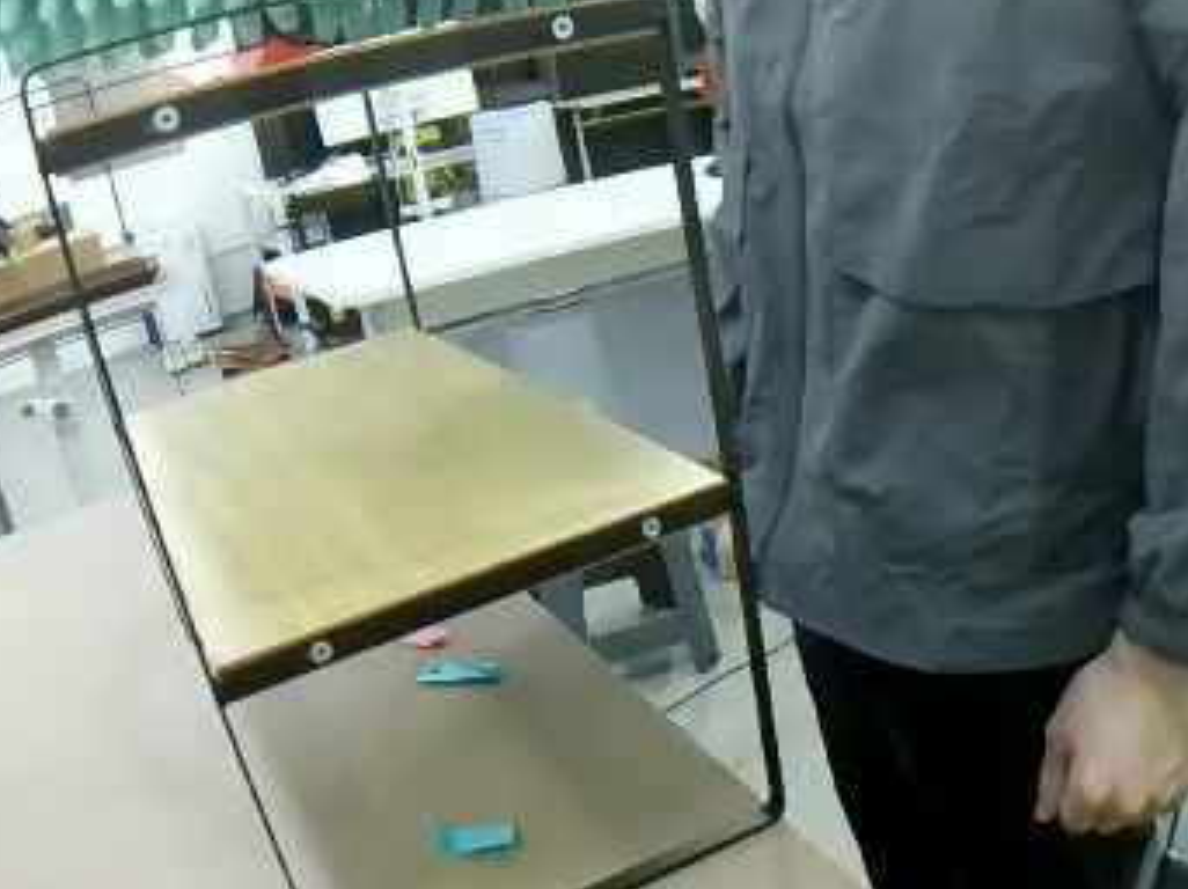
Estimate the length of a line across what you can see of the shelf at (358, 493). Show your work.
Physical size ≈ 20.0 cm
Edges: (167, 564), (588, 409)
Apparent size = √((588 − 167)² + (564 − 409)²) = 449 px
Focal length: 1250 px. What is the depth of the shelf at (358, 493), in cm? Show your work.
Depth = focal length × physical size ÷ apparent size = 1250 × 20.0 ÷ 449 = 55.7 cm
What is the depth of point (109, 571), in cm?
94.9
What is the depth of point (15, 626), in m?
0.877
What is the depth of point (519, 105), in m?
5.757
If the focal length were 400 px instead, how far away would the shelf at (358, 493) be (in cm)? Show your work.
Depth = focal length × physical size ÷ apparent size = 400 × 20.0 ÷ 449 = 17.8 cm
